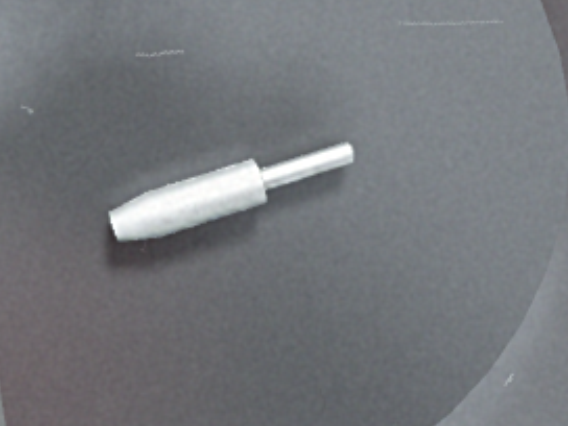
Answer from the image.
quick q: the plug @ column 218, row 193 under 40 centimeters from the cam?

yep

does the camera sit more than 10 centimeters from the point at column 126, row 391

yep

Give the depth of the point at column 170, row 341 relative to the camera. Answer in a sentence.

The estimated depth of the point at column 170, row 341 from the camera is 17 centimeters.

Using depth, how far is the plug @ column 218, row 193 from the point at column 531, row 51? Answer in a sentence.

Between the plug @ column 218, row 193 and the point at column 531, row 51, the distance is 7 centimeters.

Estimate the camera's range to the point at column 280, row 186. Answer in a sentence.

From where the picture was taken, the point at column 280, row 186 is about 17 centimeters away.

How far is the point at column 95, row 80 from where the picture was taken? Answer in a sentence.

The point at column 95, row 80 lies at roughly 16 centimeters from the camera.

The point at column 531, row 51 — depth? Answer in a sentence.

The camera is separated from the point at column 531, row 51 by 17 centimeters.

